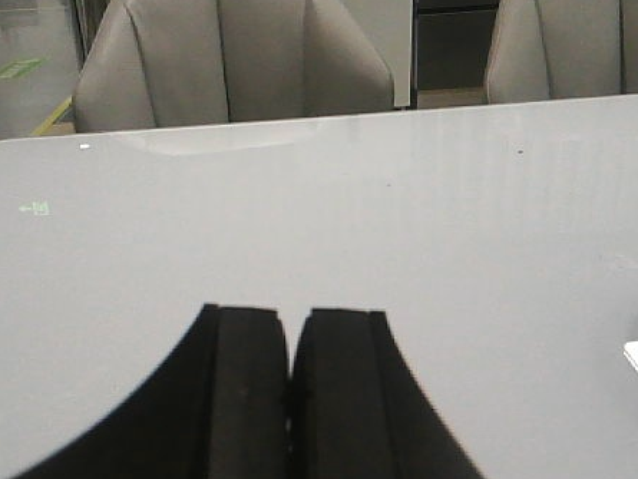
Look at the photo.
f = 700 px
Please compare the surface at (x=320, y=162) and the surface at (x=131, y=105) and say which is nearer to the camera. the surface at (x=320, y=162)
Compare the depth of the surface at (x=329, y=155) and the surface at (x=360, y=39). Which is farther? the surface at (x=360, y=39)
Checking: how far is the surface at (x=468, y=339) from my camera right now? around 44.6 cm
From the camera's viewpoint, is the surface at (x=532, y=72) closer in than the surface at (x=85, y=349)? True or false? false
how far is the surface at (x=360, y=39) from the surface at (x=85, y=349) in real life around 78.7 cm
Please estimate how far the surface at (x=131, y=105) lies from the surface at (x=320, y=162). around 44.0 cm
